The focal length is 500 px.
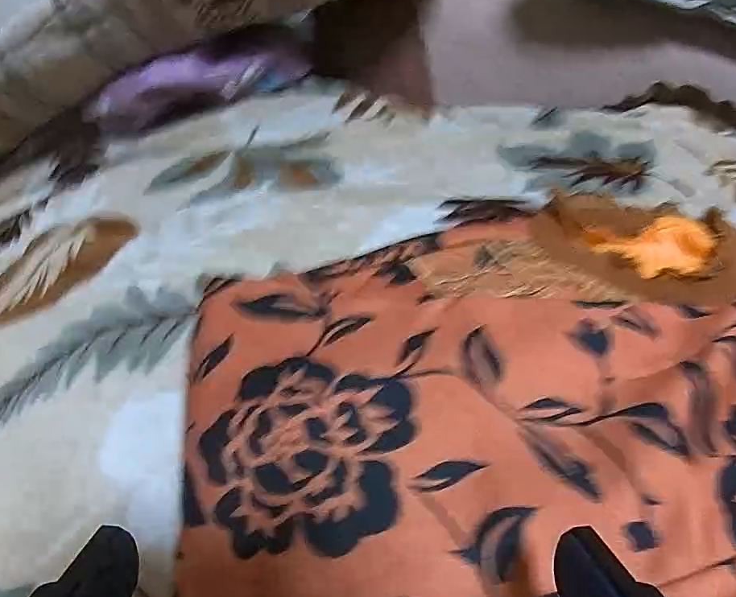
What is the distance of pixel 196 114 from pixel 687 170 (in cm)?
44.8

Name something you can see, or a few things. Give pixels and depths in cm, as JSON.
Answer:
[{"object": "leaf-patterned bedspread", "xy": [39, 335], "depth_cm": 24.5}]

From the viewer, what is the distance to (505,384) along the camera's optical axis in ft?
0.561

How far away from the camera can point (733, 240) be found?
252 mm

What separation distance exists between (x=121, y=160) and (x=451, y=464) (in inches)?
16.38

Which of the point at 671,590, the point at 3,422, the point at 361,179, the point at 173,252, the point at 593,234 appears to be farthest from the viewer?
the point at 361,179

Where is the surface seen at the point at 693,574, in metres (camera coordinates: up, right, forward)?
(-0.076, 0.099, 0.106)

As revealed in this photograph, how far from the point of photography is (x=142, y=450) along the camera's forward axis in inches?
6.96

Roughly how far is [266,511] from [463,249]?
175 millimetres

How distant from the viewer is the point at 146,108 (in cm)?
39.9

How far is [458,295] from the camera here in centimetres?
22.0

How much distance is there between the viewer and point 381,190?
0.332 meters

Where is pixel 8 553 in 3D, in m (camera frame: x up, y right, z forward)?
(-0.093, -0.141, 0.136)

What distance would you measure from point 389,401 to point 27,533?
0.153m

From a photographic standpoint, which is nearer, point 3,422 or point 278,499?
point 278,499

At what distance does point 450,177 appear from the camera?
1.150 feet

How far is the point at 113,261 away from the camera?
28.9 cm

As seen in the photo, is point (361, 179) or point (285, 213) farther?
point (361, 179)
